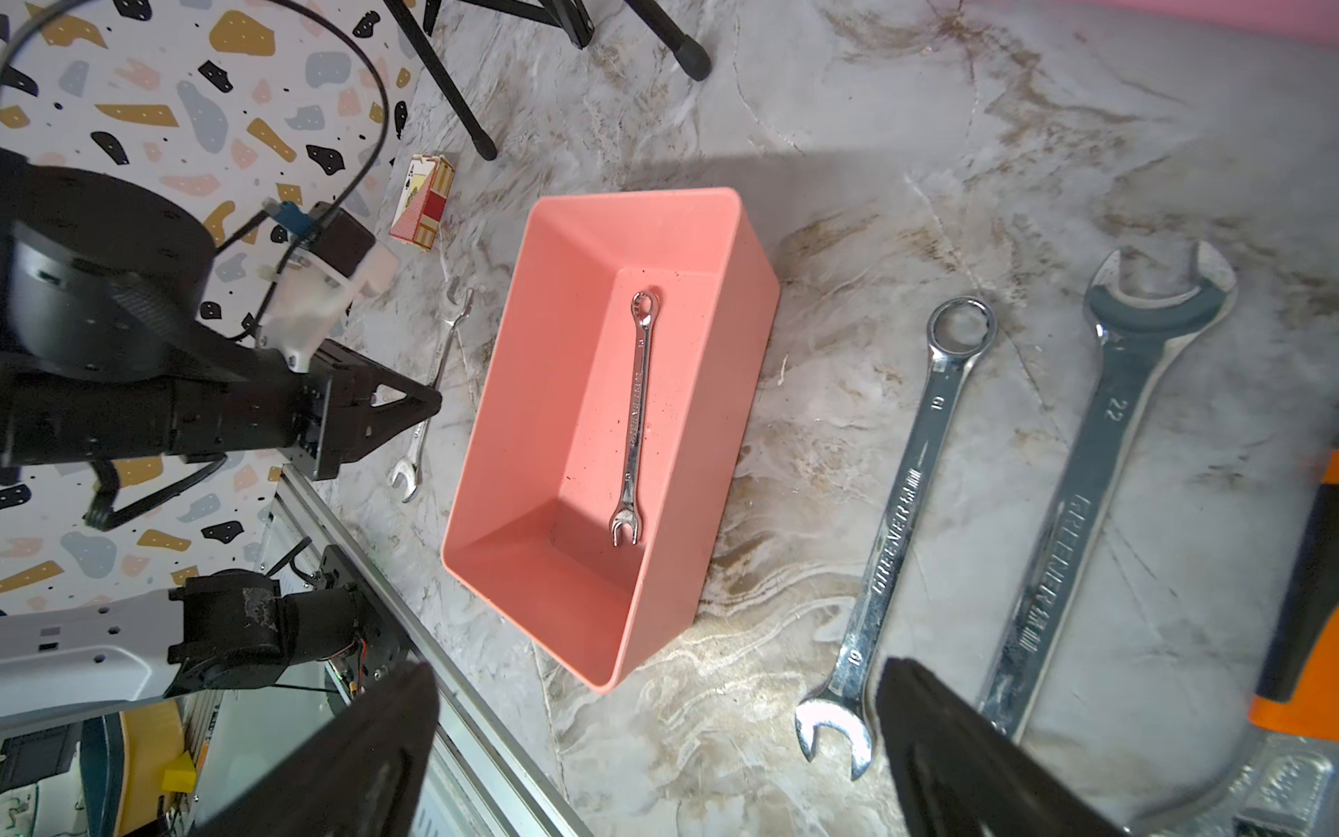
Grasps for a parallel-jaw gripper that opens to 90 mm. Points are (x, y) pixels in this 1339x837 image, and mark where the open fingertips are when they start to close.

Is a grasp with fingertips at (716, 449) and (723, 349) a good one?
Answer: No

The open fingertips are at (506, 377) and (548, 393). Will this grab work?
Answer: Yes

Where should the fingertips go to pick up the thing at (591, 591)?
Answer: [[681, 387], [762, 412]]

